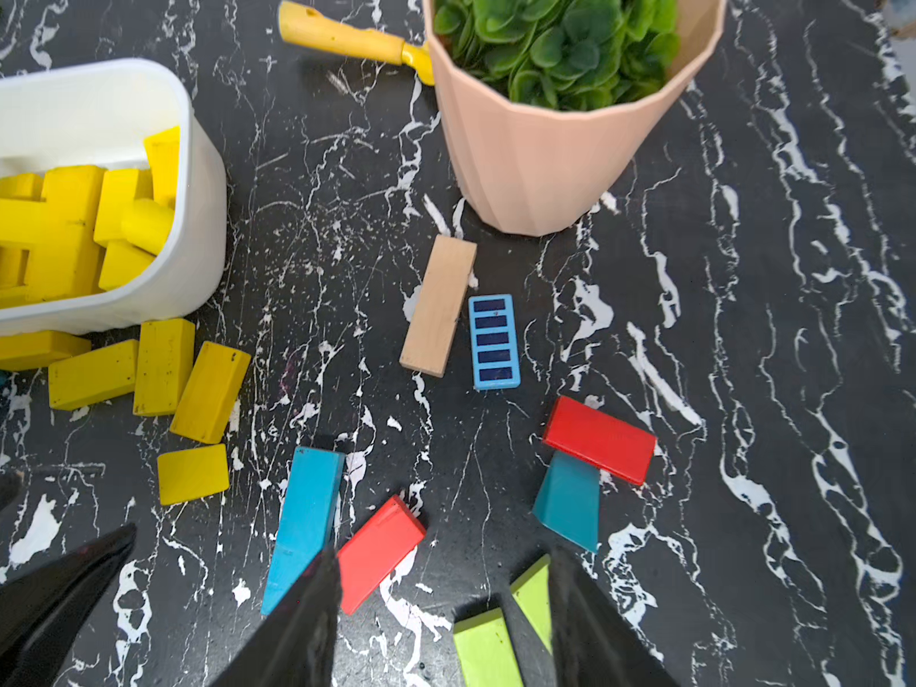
Looking at the image, how far left or right of the fingertips is the short yellow block @ x=211, y=392?
15.7 cm left
How far should the end effector advance along its axis to be level with the short yellow block @ x=211, y=392?
15.3 cm
For alignment with the white plastic tub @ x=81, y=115, how should the TCP move across and up or down in its own frame?
27.0 cm left, 10.5 cm up
gap between jaw tips and the small blue block @ x=566, y=506?
14.0 cm
